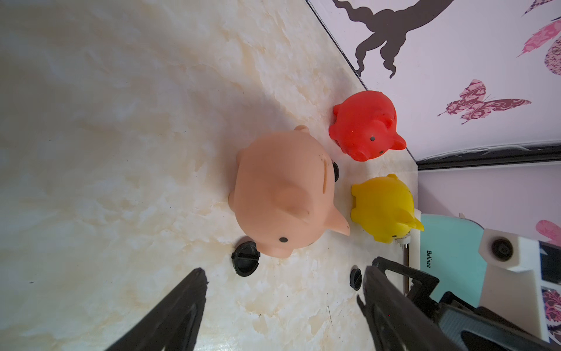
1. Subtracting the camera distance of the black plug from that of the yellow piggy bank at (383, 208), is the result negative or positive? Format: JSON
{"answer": "positive"}
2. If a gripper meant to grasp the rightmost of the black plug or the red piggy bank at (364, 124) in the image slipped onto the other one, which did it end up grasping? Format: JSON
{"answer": "the black plug"}
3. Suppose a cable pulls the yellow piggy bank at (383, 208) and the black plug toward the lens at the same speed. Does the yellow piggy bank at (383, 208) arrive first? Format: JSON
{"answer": "no"}
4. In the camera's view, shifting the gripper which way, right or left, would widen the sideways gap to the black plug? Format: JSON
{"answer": "right"}
